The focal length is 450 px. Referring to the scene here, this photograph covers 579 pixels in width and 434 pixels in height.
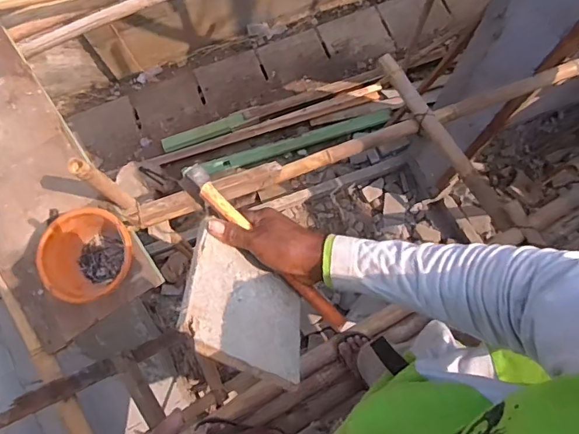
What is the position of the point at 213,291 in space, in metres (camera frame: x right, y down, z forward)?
(-0.077, 0.077, 0.463)

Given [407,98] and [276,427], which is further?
[407,98]

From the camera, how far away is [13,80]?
156.7 centimetres

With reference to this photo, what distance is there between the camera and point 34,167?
150.8 centimetres

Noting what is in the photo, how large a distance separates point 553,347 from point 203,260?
1.068 feet

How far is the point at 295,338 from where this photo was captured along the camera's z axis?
50.4 cm

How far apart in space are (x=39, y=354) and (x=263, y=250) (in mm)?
1310

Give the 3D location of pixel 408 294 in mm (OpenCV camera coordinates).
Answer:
(119, 78, 451)

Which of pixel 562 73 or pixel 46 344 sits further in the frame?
pixel 562 73

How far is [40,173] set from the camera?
1519mm

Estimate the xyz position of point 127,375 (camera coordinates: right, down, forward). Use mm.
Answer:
(-588, 575, 1642)

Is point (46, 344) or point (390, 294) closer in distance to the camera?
point (390, 294)

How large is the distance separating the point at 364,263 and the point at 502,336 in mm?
142

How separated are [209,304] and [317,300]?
0.139m

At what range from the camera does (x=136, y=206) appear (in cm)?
155.5

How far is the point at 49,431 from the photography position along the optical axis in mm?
1681

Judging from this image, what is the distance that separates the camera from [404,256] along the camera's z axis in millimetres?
453

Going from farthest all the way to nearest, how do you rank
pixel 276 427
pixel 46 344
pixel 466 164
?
pixel 466 164 > pixel 46 344 > pixel 276 427

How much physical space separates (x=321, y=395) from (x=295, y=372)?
0.035 meters

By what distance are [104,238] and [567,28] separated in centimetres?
194.6

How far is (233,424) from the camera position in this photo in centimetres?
41.6

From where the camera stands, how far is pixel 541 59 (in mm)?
2002

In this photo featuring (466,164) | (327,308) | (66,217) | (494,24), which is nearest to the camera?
(327,308)
